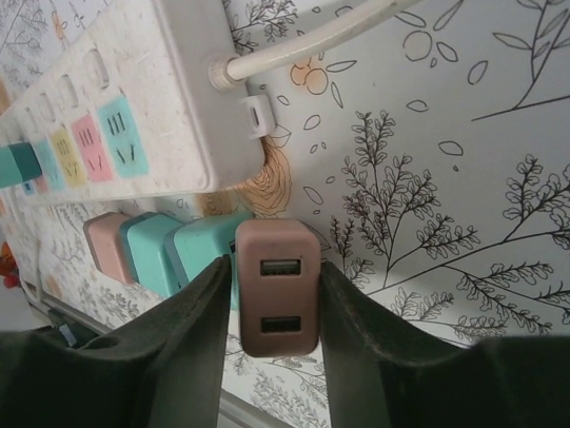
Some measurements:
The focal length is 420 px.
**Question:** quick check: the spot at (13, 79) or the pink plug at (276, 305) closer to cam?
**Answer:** The pink plug at (276, 305) is closest.

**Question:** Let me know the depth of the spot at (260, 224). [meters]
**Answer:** Around 0.140 m.

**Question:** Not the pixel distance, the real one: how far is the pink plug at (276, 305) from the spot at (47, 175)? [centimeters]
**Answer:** Estimated: 23.5 cm.

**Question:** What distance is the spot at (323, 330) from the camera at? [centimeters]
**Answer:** 12.2 cm from the camera.

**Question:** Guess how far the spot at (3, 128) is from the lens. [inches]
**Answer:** Around 12.8 in.

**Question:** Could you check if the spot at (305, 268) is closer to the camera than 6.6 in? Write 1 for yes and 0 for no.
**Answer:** 1

